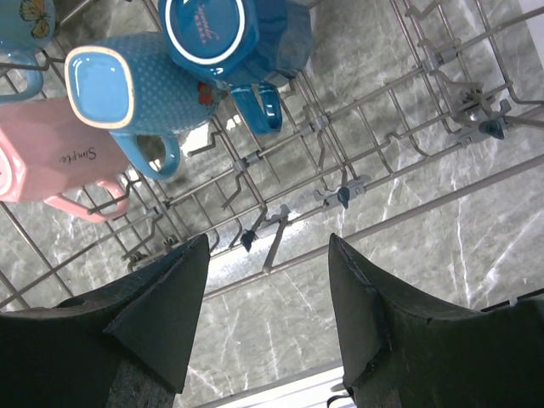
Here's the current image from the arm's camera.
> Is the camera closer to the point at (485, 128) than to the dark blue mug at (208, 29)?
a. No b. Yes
a
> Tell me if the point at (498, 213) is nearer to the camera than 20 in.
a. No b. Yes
b
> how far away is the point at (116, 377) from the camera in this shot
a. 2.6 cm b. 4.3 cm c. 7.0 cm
c
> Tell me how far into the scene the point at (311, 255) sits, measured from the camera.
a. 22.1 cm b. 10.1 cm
a
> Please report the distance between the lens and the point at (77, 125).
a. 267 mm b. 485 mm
a
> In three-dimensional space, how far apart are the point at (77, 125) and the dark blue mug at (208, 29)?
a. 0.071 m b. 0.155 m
b
